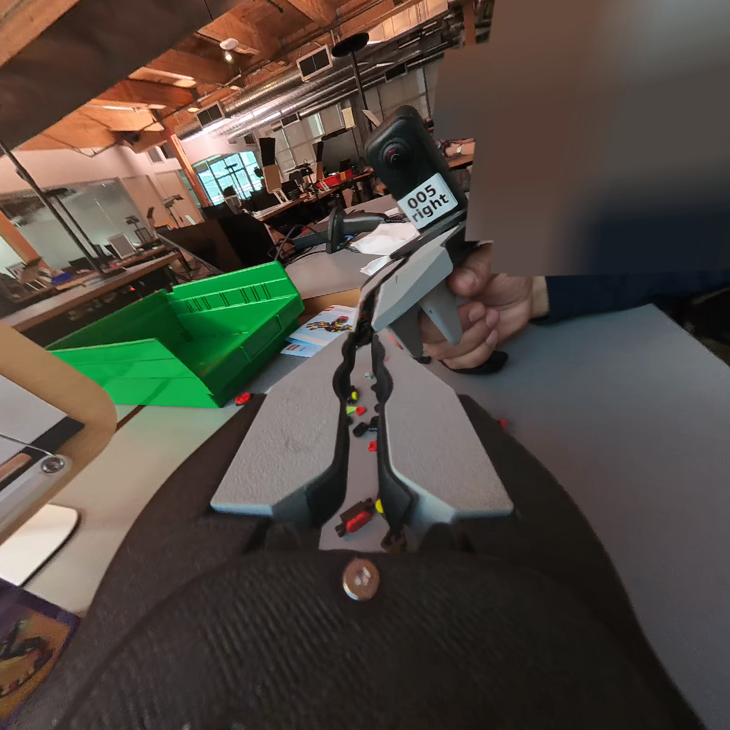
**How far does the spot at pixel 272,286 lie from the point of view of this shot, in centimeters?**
46.3 cm

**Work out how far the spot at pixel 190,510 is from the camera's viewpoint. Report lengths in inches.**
2.5 in

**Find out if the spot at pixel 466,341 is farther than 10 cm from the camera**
yes

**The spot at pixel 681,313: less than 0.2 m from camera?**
no

